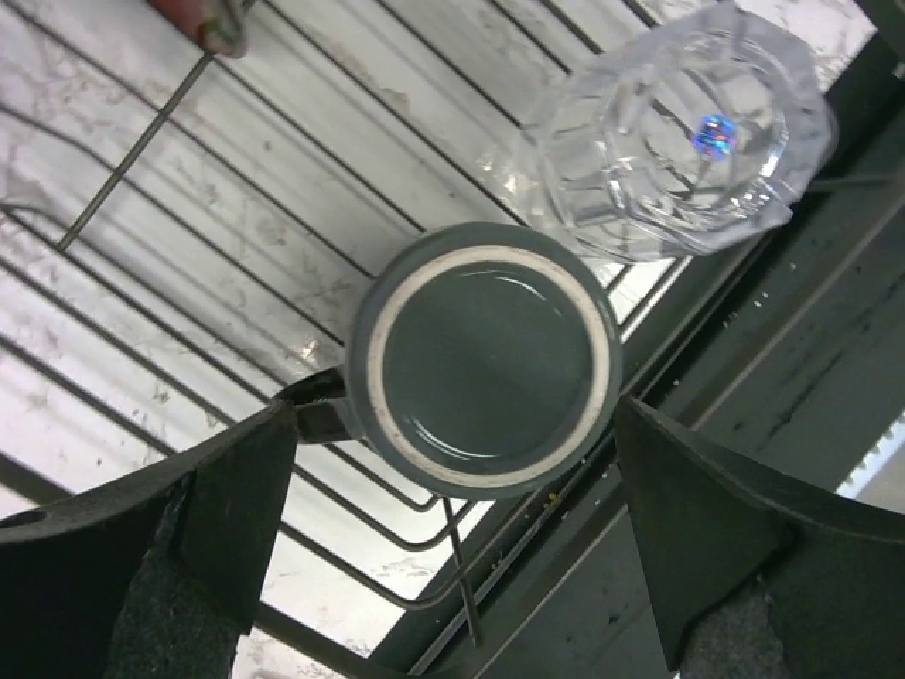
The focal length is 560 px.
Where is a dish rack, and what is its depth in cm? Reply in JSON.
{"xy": [164, 310], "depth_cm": 25.3}
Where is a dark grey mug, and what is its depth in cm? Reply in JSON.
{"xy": [478, 378], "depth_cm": 15.9}
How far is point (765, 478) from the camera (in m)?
0.089
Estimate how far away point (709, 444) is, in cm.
10.7
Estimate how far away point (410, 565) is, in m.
0.288
